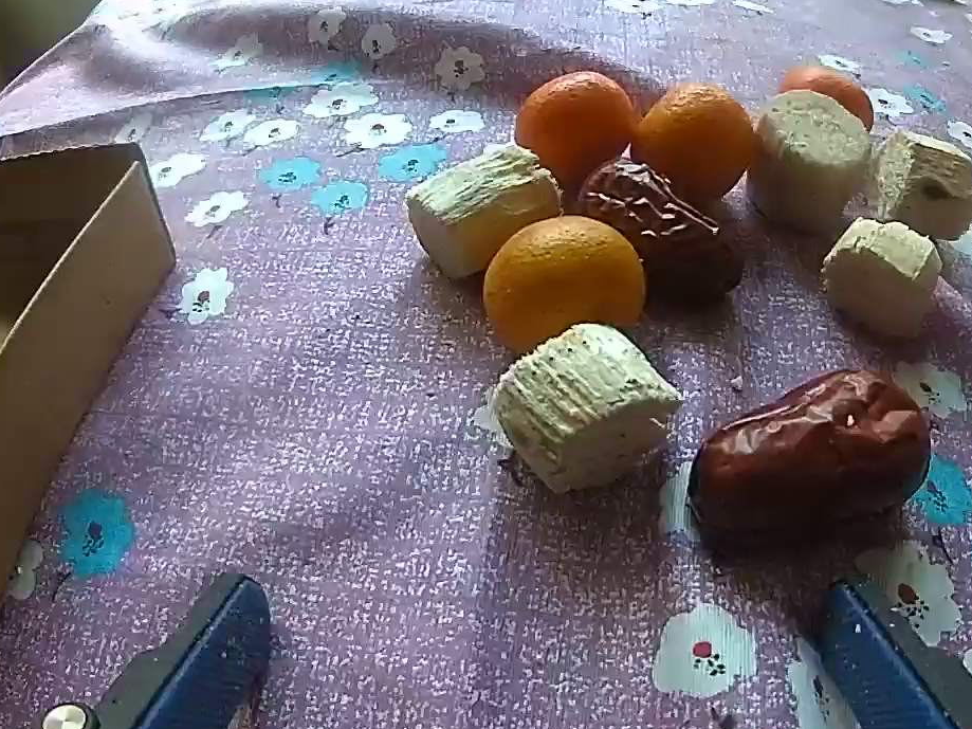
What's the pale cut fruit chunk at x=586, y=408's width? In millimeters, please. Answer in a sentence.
I'd say 29 mm.
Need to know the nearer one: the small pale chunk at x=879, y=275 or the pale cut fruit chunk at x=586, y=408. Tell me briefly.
Going with the pale cut fruit chunk.
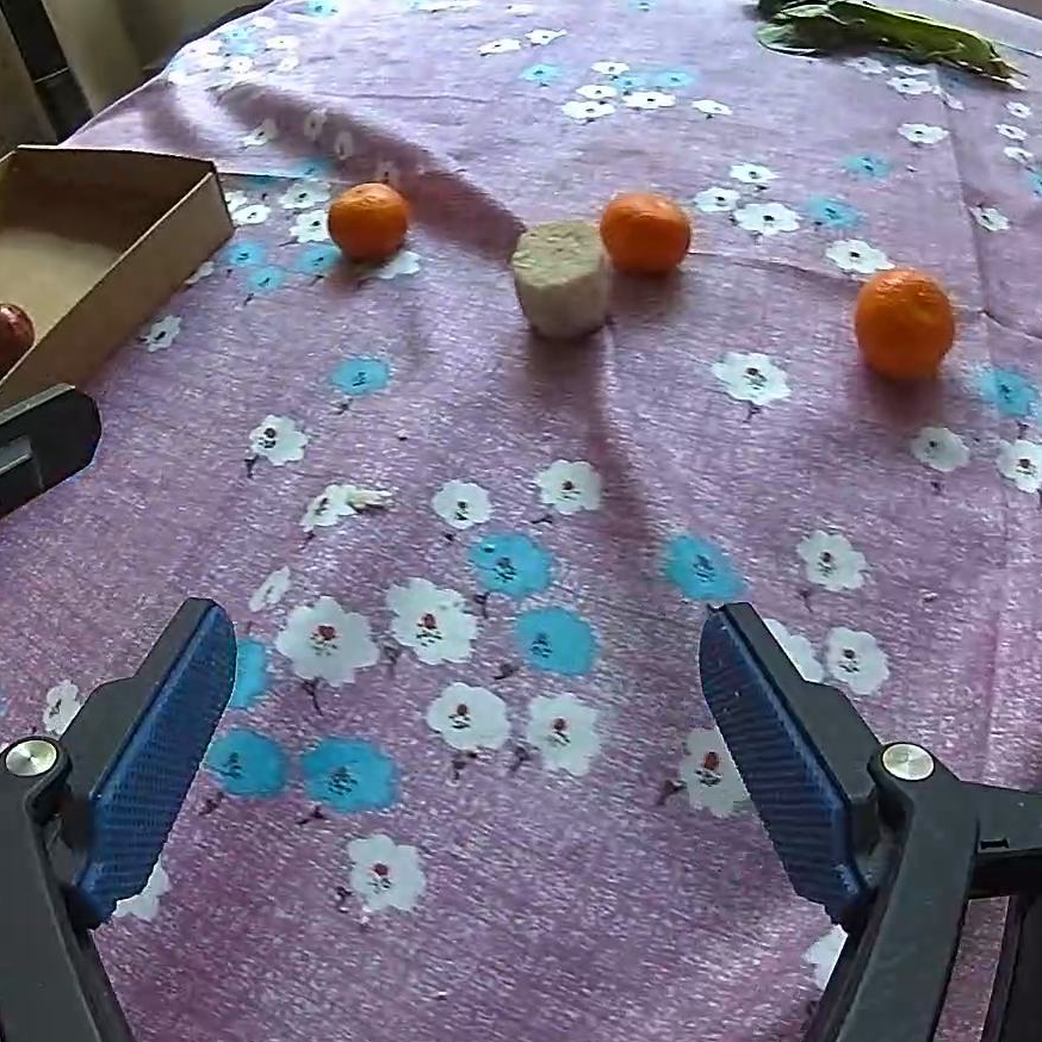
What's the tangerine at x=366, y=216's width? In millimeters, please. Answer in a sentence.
I'd say 34 mm.
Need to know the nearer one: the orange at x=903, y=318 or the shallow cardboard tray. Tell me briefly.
Going with the orange.
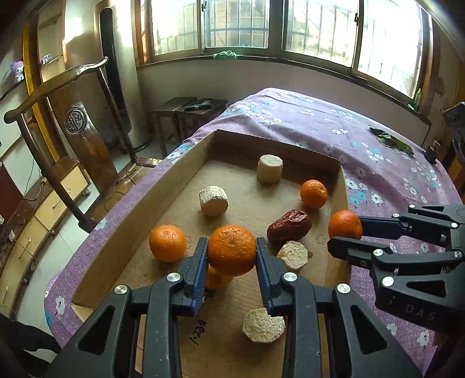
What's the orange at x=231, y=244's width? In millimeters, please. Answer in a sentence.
I'd say 30 mm.
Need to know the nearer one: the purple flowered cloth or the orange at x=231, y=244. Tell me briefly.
Going with the orange.
